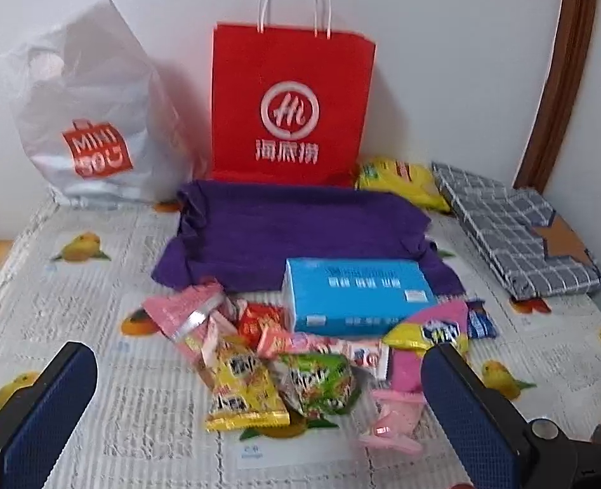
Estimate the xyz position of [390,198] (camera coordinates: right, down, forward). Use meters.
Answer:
(0.146, -0.073, 0.614)

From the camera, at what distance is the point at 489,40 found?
1.970 ft

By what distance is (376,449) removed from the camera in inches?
11.79

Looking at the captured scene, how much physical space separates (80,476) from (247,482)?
0.448 feet

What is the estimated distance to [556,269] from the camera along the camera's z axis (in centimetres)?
52.4

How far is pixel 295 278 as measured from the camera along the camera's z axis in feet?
1.284

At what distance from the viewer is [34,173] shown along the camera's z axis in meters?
0.630

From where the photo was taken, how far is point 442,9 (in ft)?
1.830

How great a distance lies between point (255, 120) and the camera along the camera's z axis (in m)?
0.545

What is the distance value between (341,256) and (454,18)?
0.471 metres

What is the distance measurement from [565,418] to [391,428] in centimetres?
23.2

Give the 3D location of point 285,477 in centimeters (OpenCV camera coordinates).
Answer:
(-0.8, 18.6, 27.2)

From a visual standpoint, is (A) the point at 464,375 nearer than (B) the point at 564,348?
Yes

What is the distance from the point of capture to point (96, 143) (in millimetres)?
485

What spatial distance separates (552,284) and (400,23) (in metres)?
0.480

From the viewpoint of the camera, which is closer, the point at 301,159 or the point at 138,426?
the point at 138,426

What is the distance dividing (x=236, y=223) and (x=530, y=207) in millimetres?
574

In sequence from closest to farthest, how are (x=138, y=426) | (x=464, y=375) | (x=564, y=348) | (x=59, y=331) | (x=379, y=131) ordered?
1. (x=464, y=375)
2. (x=138, y=426)
3. (x=59, y=331)
4. (x=564, y=348)
5. (x=379, y=131)

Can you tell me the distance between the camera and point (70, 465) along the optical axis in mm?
241

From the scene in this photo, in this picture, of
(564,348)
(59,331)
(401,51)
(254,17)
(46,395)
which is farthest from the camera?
(401,51)

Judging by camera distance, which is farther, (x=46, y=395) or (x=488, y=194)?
(x=488, y=194)

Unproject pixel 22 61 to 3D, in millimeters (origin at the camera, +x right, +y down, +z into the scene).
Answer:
(-351, -236, 366)

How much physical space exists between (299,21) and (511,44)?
0.419 meters
